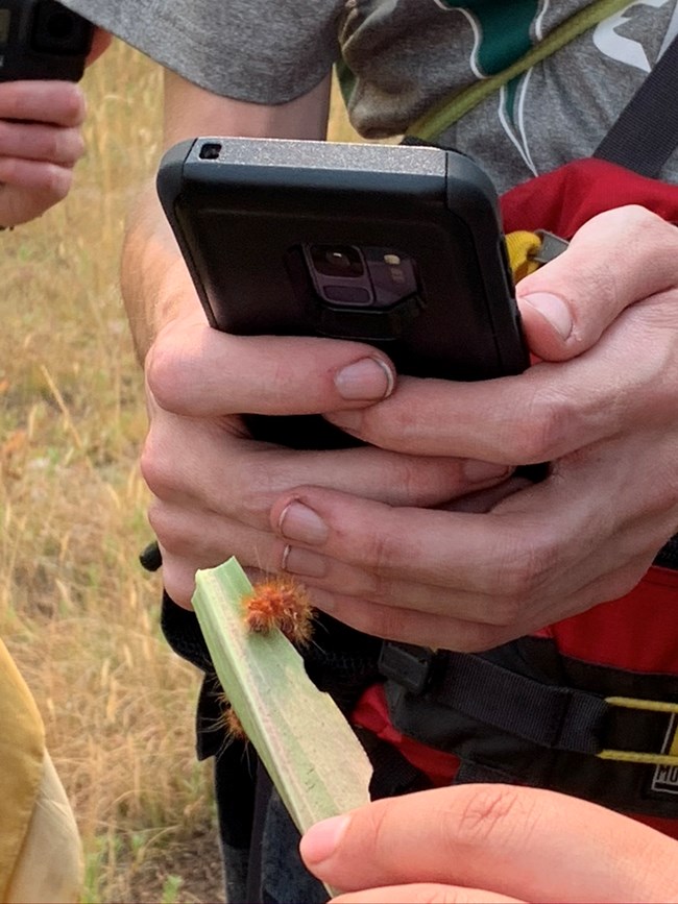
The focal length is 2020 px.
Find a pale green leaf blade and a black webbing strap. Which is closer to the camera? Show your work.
Pale green leaf blade: pixel (281, 706), depth ≈ 40.9 cm
Black webbing strap: pixel (503, 699), depth ≈ 54.0 cm
Compare the depths: 40.9 < 54.0
Answer: pale green leaf blade
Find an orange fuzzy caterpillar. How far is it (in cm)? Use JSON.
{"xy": [280, 609], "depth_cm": 45.0}
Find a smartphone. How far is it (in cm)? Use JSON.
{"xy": [348, 255], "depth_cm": 43.9}
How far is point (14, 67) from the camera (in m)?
0.765
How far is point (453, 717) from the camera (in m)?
0.545
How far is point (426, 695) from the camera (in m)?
0.546
